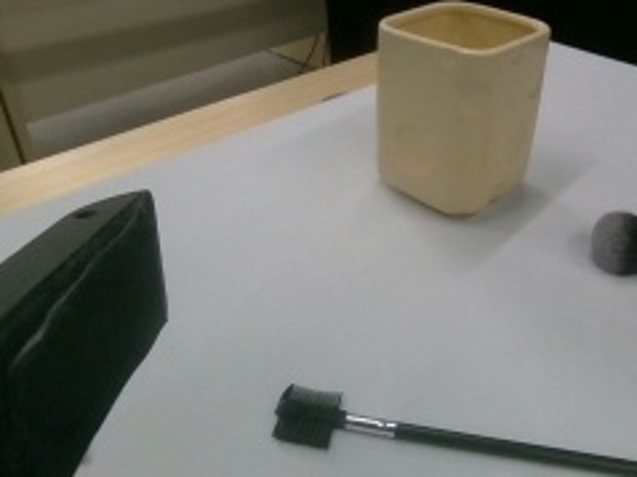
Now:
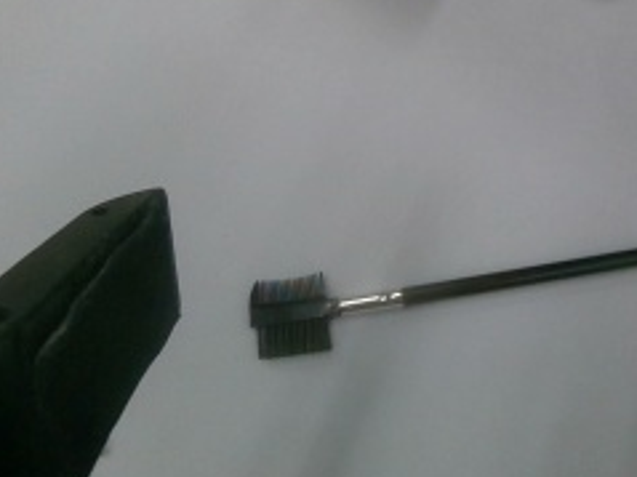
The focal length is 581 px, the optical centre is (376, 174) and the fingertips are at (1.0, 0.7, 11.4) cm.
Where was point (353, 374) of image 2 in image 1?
[339, 475]
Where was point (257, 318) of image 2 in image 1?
[281, 407]
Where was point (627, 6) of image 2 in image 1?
[635, 293]
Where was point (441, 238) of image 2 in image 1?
[440, 401]
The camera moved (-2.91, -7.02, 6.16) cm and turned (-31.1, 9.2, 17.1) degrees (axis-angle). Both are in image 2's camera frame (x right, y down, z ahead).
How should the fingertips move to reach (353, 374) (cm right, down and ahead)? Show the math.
Same point in image 1: (339, 475)
Lens distortion: small
Corrected for the turn = (339, 475) rotated by (31.1, -9.2, -17.1) degrees = (290, 153)
Disparity in y = 153 - 374 = -221 px
Pixels from centre = 153 - 174 = -21 px
Depth = (focal length * move down - pixels from centre * move ahead) / disparity = (581 * (-7.02) - (-21) * 6.16) / (-221) = (-4078.62 - (-129.36)) / (-221) = -3949.26 / (-221) = 17.9 cm
Right of the camera = (x - centre x) * depth / focal length = (353 - 376) * 17.9 / 581 = -0.7 cm
Down from the camera = (y - centre y) * depth / focal length = (374 - 174) * 17.9 / 581 = 6.2 cm
From the fingertips = (right, down, depth) - fingertips = (-0.7, 6.2, 17.9) - (1.0, 0.7, 11.4) = (-1.7, 5.5, 6.5) cm
Would the fingertips close on that exact spot? no
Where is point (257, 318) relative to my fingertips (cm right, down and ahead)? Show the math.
Same point in image 1: (281, 407)
Lens distortion: small
Corrected for the turn = (281, 407) rotated by (31.1, -9.2, -17.1) degrees = (216, 116)
Disparity in y = 116 - 318 = -202 px
Pixels from centre = 116 - 174 = -58 px
Depth = (focal length * move down - pixels from centre * move ahead) / disparity = (581 * (-7.02) - (-58) * 6.16) / (-202) = (-4078.62 - (-357.28)) / (-202) = -3721.34 / (-202) = 18.4 cm
Right of the camera = (x - centre x) * depth / focal length = (257 - 376) * 18.4 / 581 = -3.8 cm
Down from the camera = (y - centre y) * depth / focal length = (318 - 174) * 18.4 / 581 = 4.6 cm
From the fingertips = (right, down, depth) - fingertips = (-3.8, 4.6, 18.4) - (1.0, 0.7, 11.4) = (-4.8, 3.9, 7.0) cm
Would the fingertips close on that exact spot? no
